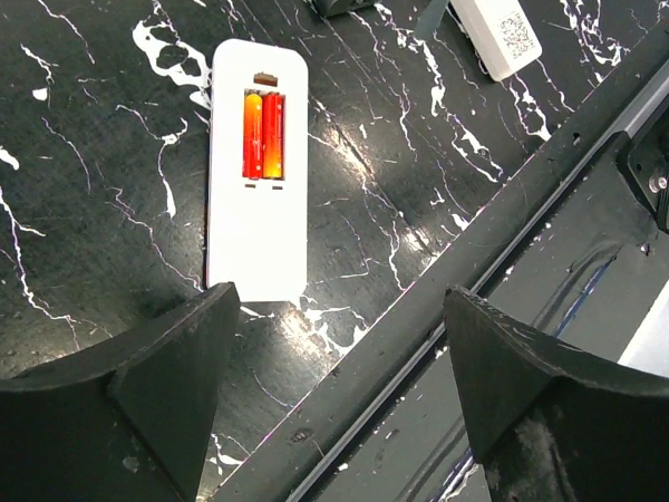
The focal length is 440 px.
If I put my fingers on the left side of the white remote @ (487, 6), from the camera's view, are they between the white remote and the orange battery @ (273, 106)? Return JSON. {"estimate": "yes"}
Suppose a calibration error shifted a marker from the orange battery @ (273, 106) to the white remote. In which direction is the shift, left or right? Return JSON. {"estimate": "right"}
